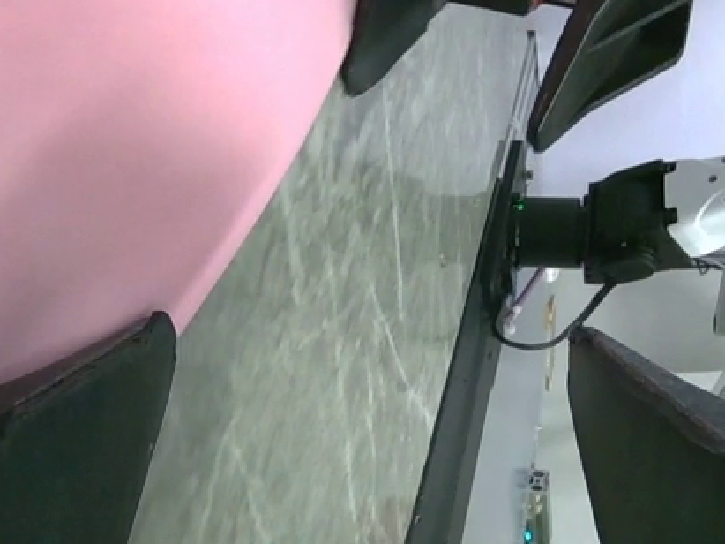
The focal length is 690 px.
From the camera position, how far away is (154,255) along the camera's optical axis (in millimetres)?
162

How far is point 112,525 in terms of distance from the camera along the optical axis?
12.3 centimetres

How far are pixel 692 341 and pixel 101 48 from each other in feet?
3.653

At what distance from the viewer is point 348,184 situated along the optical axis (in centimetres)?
27.1

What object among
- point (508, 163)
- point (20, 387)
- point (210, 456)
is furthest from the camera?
point (508, 163)

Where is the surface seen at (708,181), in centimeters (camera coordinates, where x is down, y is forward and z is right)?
(-6.8, 49.9, 25.8)

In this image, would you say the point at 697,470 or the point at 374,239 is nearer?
the point at 697,470

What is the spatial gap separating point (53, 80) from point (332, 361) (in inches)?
6.24

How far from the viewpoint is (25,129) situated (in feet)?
0.411

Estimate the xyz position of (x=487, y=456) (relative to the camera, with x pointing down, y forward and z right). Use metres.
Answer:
(0.159, 0.594, 0.109)

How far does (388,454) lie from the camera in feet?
1.108

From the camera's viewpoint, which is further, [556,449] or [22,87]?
[556,449]

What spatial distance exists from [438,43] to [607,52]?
0.172m

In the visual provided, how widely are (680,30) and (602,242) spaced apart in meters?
0.326

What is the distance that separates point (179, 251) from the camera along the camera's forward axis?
0.171m

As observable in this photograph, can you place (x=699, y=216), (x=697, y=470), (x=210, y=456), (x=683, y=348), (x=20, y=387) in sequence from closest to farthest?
(x=697, y=470)
(x=20, y=387)
(x=210, y=456)
(x=699, y=216)
(x=683, y=348)

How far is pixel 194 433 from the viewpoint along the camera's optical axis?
18.2 centimetres

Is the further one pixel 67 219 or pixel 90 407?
pixel 67 219

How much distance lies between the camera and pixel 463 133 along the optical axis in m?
0.455

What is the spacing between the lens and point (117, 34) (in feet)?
0.471

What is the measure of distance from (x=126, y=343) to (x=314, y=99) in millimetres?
131

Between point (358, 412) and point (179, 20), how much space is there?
7.18 inches

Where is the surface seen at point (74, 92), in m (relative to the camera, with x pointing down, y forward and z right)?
(-0.035, 0.135, -0.055)
